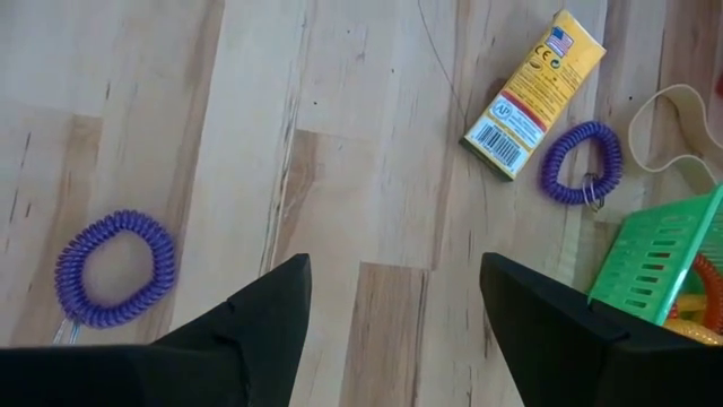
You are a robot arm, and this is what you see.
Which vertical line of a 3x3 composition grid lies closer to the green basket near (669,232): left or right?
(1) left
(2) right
(2) right
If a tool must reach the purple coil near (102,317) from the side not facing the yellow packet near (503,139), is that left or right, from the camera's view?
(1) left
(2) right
(1) left
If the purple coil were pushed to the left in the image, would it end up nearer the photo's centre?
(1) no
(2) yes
(1) no
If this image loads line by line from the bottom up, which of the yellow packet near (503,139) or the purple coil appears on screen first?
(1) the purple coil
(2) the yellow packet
(1) the purple coil
